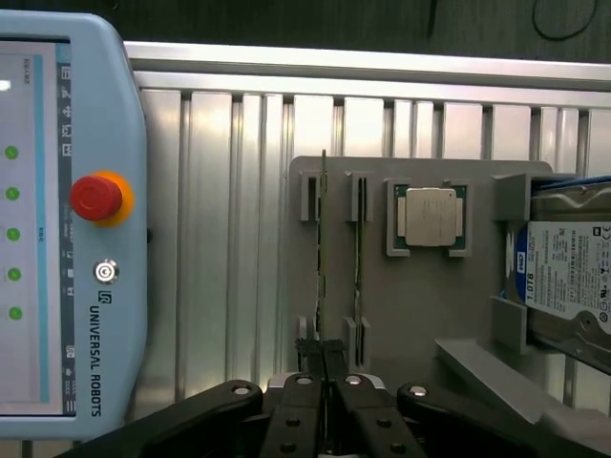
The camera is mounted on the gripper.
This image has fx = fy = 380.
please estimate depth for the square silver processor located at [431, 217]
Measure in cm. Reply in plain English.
The depth is 27.8cm.
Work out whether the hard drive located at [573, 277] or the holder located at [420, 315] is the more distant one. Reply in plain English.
That would be the holder.
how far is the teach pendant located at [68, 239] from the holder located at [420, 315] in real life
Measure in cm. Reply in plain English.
I'd say 26.4cm.
